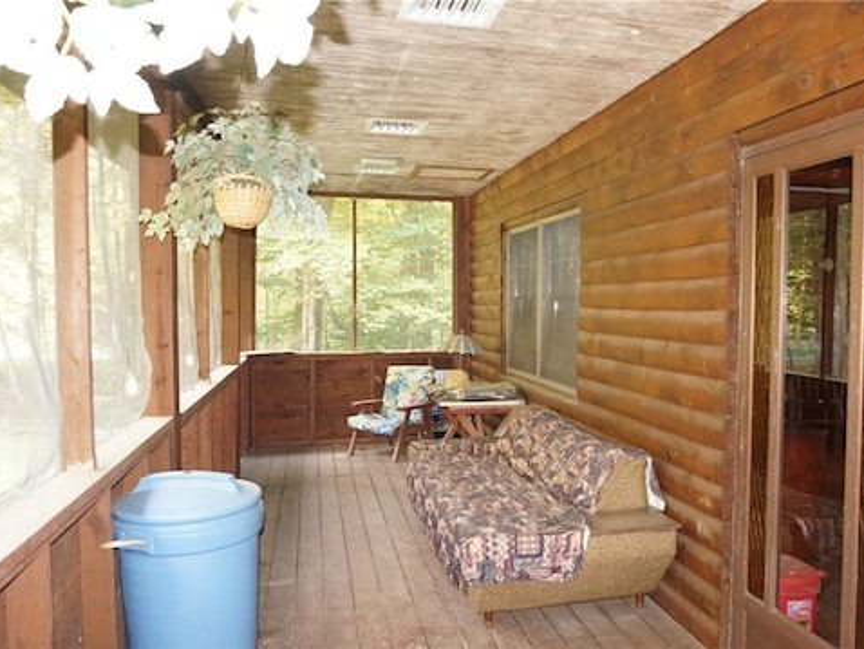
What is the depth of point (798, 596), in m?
2.53
